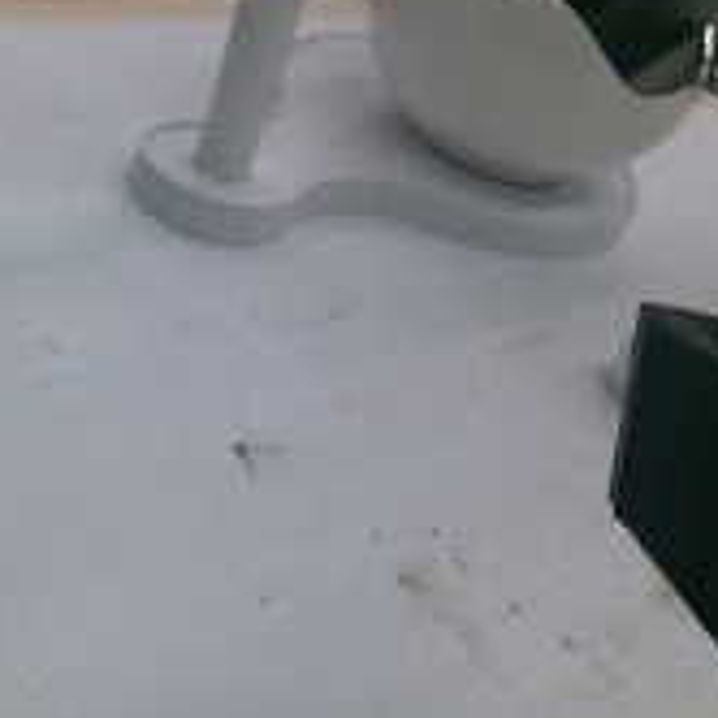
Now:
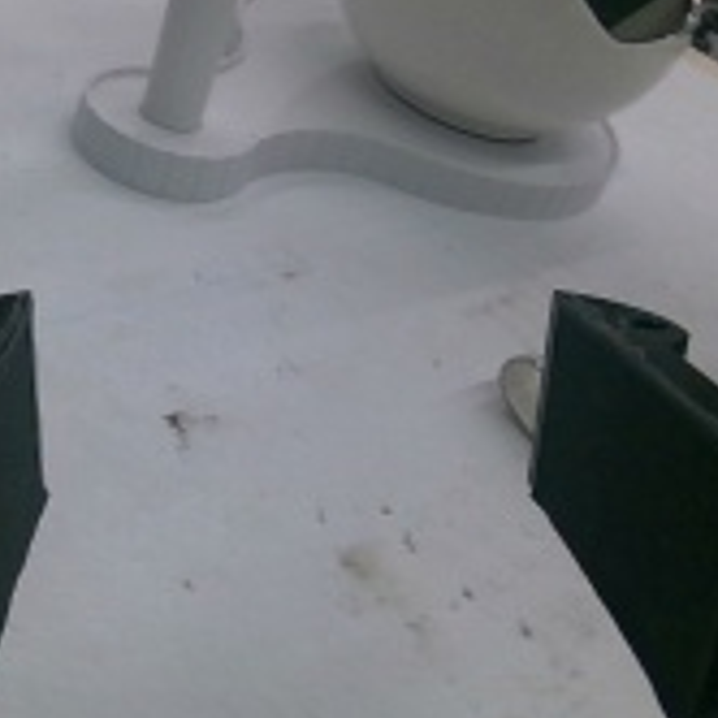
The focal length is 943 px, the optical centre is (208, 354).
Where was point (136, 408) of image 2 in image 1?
[206, 439]
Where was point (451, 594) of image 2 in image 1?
[500, 609]
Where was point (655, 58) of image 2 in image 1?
[672, 108]
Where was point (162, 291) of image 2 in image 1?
[221, 331]
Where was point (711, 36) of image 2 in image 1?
out of view
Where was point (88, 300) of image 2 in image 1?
[156, 339]
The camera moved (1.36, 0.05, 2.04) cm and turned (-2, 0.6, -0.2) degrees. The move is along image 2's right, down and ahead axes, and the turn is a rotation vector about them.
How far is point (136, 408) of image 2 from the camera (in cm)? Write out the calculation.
Same point in image 1: (206, 439)
Lens distortion: small
Corrected for the turn = (206, 439) rotated by (2, -0.6, 0.2) degrees = (196, 406)
Disparity in x = 196 − 136 = 60 px
Pixels from centre = 196 − 208 = -12 px
Depth = (focal length × move right − pixels from centre × move ahead) / disparity = (943 × 1.36 − (-12) × 2.04) / 60 = (1282.48 − (-24.48)) / 60 = 1306.96 / 60 = 21.8 cm
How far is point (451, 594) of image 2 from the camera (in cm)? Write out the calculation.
Same point in image 1: (500, 609)
Lens distortion: small
Corrected for the turn = (500, 609) rotated by (2, -0.6, 0.2) degrees = (486, 574)
Disparity in x = 486 − 451 = 35 px
Pixels from centre = 486 − 208 = 278 px
Depth = (focal length × move right − pixels from centre × move ahead) / disparity = (943 × 1.36 − 278 × 2.04) / 35 = (1282.48 − 567.12) / 35 = 715.36 / 35 = 20.4 cm
